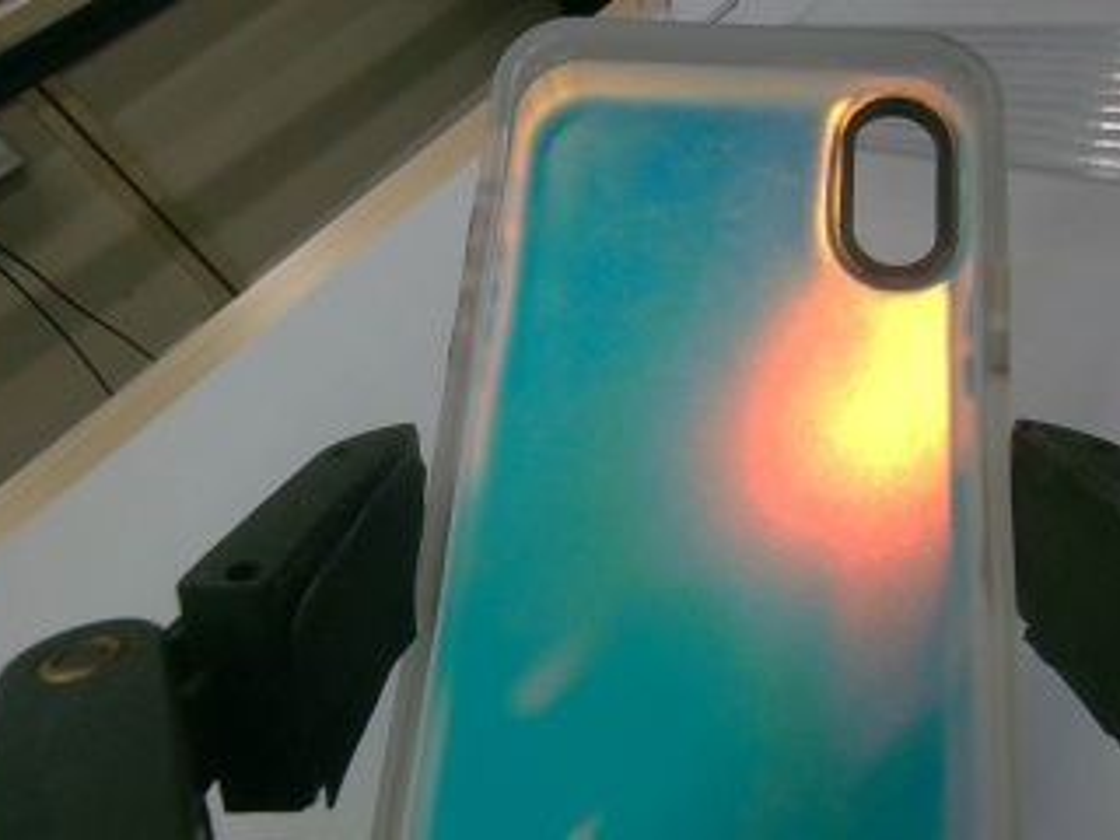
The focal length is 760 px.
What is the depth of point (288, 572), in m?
0.065
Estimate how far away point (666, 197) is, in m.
0.101
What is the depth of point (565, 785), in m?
0.082
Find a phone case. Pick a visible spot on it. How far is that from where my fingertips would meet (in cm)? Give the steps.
Where the fingertips would meet: at (703, 471), depth ≈ 11.4 cm
Phone case: at (719, 460), depth ≈ 9.1 cm
Forward = object depth - fingertip depth = 9.1 - 11.4 = -2.3 cm
Right of the fingertips ≈ 0.0 cm
Down from the fingertips ≈ -0.3 cm
Straight-line distance = √(forward² + right² + down²) = √((-2.3)² + 0.0² + (-0.3)²) = 2.3 cm
